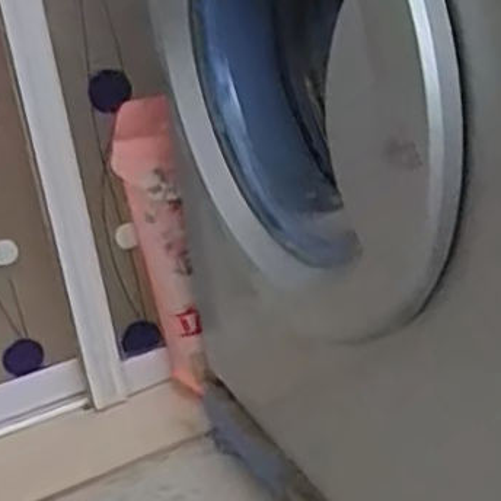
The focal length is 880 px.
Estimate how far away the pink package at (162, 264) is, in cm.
117.4
